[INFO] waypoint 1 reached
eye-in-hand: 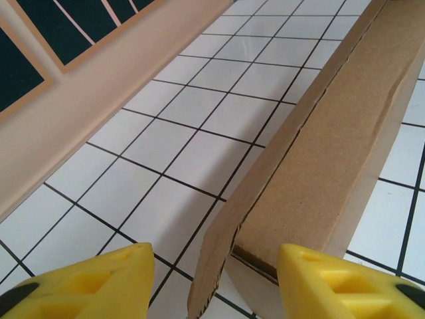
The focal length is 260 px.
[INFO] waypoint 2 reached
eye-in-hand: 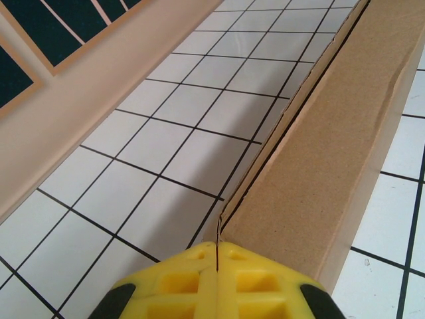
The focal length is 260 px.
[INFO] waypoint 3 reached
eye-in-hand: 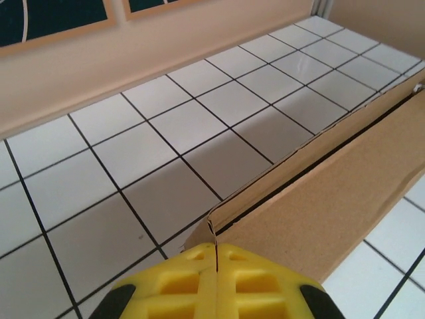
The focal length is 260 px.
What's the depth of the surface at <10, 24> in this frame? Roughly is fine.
36 cm

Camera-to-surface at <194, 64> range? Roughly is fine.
56 cm

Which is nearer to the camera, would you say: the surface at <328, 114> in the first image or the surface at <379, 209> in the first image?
the surface at <328, 114> in the first image

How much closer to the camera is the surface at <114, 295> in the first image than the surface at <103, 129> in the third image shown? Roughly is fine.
37 cm

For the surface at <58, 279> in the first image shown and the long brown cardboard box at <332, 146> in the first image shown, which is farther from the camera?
the long brown cardboard box at <332, 146> in the first image shown

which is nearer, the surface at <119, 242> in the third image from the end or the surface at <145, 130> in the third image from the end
the surface at <119, 242> in the third image from the end

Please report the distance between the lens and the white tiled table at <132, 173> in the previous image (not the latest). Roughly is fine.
40 cm

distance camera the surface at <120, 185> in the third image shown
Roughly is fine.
36 cm

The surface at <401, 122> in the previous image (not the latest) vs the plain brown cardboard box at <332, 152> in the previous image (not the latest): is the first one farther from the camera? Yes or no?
yes

